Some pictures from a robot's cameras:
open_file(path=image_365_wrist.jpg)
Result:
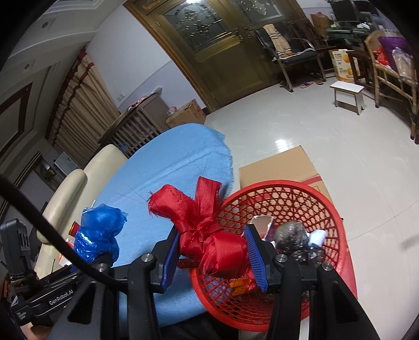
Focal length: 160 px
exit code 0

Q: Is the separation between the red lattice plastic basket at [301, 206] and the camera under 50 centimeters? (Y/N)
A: Y.
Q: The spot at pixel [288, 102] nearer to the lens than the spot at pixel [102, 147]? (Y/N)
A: Y.
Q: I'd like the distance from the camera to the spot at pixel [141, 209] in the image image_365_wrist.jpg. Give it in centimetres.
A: Approximately 36.8 centimeters.
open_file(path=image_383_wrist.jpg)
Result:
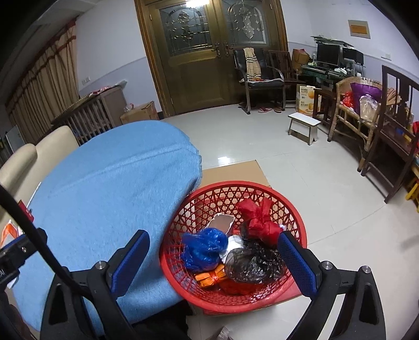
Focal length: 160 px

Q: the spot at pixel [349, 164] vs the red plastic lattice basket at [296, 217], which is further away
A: The spot at pixel [349, 164].
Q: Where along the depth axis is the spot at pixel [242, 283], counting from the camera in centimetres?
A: Approximately 21.6 centimeters.
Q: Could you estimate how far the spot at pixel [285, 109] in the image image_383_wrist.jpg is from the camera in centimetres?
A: Approximately 203.9 centimeters.
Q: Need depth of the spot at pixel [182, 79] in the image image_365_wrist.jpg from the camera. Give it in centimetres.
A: Approximately 210.8 centimeters.
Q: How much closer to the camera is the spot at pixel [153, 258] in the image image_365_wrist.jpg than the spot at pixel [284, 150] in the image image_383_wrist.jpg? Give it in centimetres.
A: 125.7 centimeters.
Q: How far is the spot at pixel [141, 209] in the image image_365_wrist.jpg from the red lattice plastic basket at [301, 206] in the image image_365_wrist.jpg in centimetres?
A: Approximately 35.5 centimeters.
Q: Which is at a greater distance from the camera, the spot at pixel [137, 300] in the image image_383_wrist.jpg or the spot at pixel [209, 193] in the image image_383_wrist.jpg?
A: The spot at pixel [209, 193] in the image image_383_wrist.jpg.
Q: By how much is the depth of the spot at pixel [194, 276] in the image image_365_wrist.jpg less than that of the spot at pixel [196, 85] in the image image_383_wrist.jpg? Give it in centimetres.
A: 197.2 centimeters.
